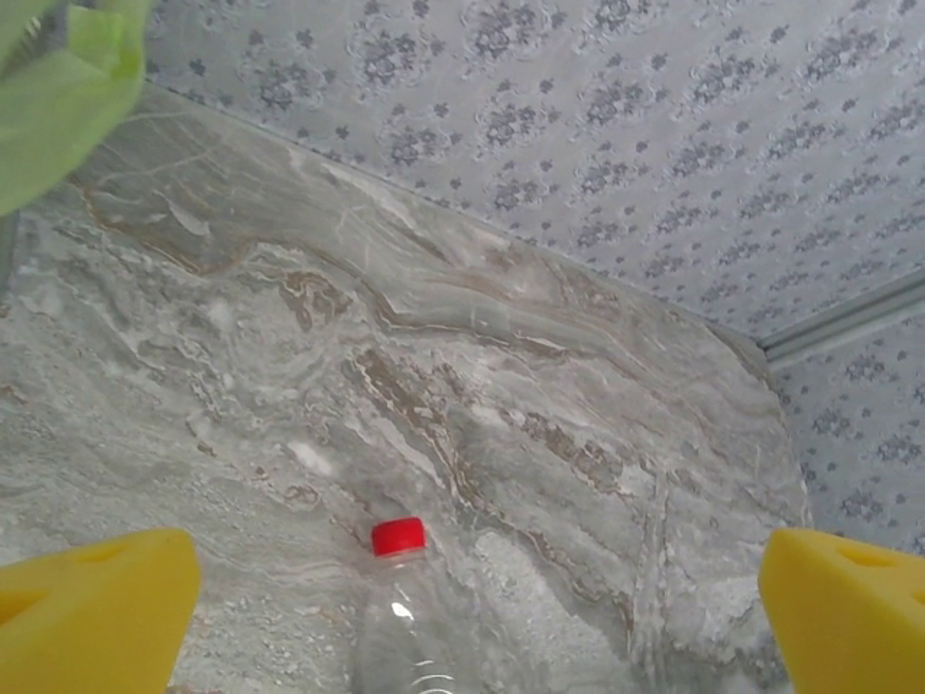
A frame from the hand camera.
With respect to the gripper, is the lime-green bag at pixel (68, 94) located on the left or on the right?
Confirmed: left.
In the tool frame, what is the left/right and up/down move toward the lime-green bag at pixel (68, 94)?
It's 10.5 cm to the left and 6.8 cm up in the gripper's frame.
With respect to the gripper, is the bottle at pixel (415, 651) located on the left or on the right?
Confirmed: left.
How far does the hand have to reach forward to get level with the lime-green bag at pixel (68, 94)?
About 8.8 cm, forward only.
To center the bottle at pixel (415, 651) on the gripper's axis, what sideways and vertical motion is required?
Aligning the claw with the bottle at pixel (415, 651) in the tool frame takes 3.7 cm to the left and 25.1 cm down.
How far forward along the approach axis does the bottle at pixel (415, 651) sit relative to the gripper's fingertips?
Roughly 16.7 cm.
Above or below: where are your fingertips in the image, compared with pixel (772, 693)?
The fingertips appear above pixel (772, 693) in the image.
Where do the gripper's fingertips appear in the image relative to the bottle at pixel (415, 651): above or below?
In the image, the gripper's fingertips are above the bottle at pixel (415, 651).
